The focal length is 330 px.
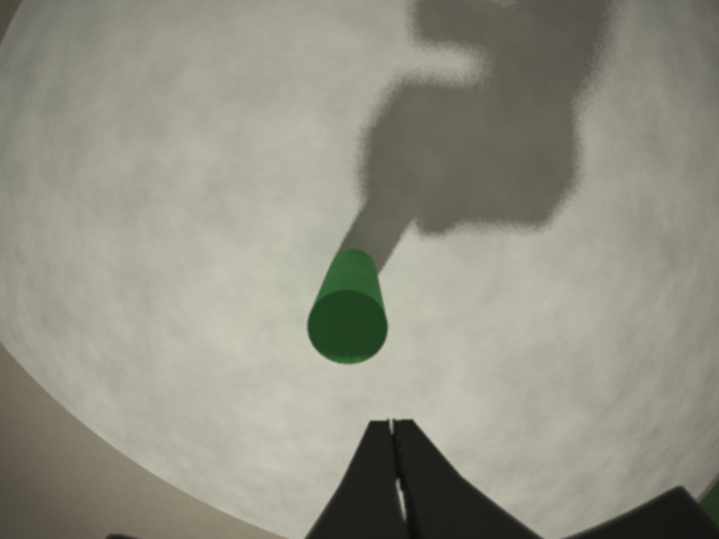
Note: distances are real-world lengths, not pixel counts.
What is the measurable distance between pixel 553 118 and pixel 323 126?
0.502 ft

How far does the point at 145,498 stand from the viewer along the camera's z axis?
1220 millimetres

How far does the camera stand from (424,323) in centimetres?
21.3

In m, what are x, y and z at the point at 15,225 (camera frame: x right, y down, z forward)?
(-0.336, -0.047, 0.195)

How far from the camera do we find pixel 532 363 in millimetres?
220

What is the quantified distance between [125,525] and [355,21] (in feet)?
8.801

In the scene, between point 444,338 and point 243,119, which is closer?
point 243,119

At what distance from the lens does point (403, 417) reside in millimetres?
230

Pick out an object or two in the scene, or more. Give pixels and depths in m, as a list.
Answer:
- cylinder [349, 310]: 0.116 m

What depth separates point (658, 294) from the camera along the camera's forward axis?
0.208m

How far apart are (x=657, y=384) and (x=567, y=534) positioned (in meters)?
0.255

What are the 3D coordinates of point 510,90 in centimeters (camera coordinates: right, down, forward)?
(9.7, -11.7, 17.8)

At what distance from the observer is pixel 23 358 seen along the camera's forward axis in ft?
0.747

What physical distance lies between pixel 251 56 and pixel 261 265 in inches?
5.41

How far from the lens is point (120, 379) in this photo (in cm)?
22.7

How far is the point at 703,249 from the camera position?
0.198m

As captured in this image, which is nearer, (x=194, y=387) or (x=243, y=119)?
(x=243, y=119)
